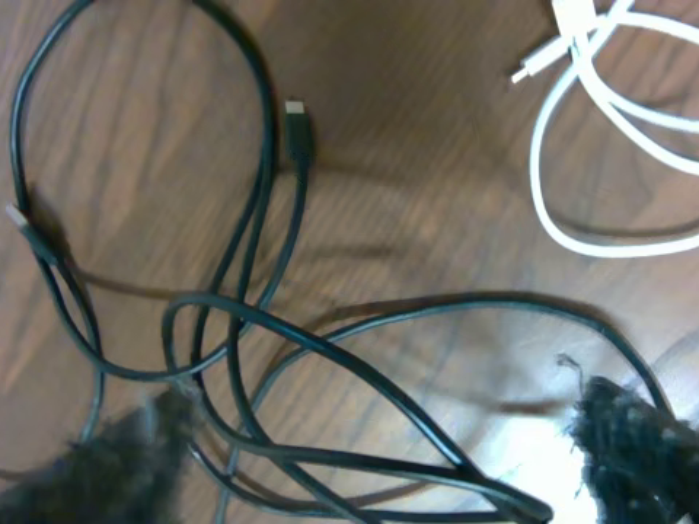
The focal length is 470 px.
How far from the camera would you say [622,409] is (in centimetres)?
7.7

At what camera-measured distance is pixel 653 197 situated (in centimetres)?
18.2

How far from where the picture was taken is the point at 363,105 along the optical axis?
0.688 ft

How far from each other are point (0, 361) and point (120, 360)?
0.259 ft

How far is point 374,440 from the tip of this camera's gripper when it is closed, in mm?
134

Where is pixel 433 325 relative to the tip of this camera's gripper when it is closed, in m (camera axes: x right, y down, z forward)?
(0.033, -0.006, 0.114)

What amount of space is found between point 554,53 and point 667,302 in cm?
11.0

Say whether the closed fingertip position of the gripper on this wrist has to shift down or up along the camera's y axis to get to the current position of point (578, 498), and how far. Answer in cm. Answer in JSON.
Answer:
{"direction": "down", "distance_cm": 6.7}

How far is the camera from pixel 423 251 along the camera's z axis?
207 millimetres

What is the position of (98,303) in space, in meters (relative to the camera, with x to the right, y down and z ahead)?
(-0.131, 0.022, 0.254)

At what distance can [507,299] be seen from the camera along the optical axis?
0.198 metres

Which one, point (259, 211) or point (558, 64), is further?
point (259, 211)

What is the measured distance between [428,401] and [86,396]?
0.184 m

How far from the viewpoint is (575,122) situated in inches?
7.37

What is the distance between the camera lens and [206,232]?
0.235 metres

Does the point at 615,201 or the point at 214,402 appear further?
the point at 214,402

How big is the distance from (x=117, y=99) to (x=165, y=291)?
0.100 m

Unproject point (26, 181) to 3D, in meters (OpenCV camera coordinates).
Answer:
(-0.173, -0.043, 0.261)

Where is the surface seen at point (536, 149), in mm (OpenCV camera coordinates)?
(78, -47, 192)

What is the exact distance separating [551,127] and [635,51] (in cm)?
4.2

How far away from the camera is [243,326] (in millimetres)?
231

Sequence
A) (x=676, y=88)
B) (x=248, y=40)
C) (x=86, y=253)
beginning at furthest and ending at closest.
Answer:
(x=86, y=253), (x=248, y=40), (x=676, y=88)

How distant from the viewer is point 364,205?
213 mm

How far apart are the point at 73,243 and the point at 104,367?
6.7cm

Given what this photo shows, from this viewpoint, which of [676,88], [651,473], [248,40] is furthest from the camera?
[248,40]

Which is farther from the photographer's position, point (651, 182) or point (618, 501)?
point (651, 182)

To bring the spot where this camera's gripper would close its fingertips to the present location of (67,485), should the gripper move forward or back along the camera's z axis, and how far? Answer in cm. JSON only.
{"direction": "back", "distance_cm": 3.3}
